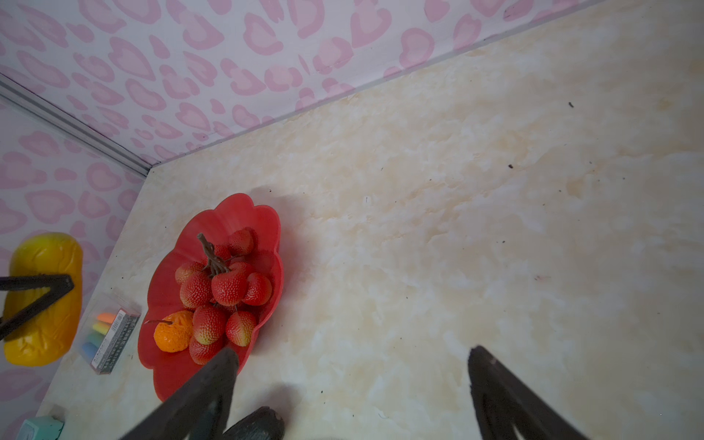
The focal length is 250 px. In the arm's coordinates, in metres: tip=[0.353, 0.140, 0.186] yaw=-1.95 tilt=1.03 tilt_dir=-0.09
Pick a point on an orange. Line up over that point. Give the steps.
Orange: at (172, 335)
Going straight down, the gripper lands at: (426, 362)
Offset right in the image ≈ -0.312 m
Offset up in the image ≈ 0.032 m
Image right, in the arm's axes = (cos(yaw), sin(yaw)) = (cos(-1.95), sin(-1.95)) = (-0.370, -0.929)
Image up, in the arm's axes = (-sin(yaw), cos(yaw)) = (0.929, -0.370)
Move = offset right × image right + offset up × image up = -0.312 × (-0.370, -0.929) + 0.032 × (0.929, -0.370) = (0.145, 0.278) m
Target = tip + move = (0.353, 0.140) + (0.145, 0.278) = (0.498, 0.418) m
Length of the move = √(0.145² + 0.278²) = 0.314 m
Lined up before the move (within 0.02 m)? 0.314 ≥ 0.02, so no
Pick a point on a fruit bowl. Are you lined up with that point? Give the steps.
Fruit bowl: at (235, 214)
Going straight down, the gripper lands at: (426, 362)
Offset right in the image ≈ -0.255 m
Offset up in the image ≈ 0.192 m
Image right, in the arm's axes = (cos(yaw), sin(yaw)) = (cos(-1.95), sin(-1.95)) = (-0.370, -0.929)
Image up, in the arm's axes = (-sin(yaw), cos(yaw)) = (0.929, -0.370)
Move = offset right × image right + offset up × image up = -0.255 × (-0.370, -0.929) + 0.192 × (0.929, -0.370) = (0.273, 0.166) m
Target = tip + move = (0.353, 0.140) + (0.273, 0.166) = (0.626, 0.306) m
Length of the move = √(0.273² + 0.166²) = 0.320 m
Lined up (within 0.02 m)? 0.320 ≥ 0.02, so no
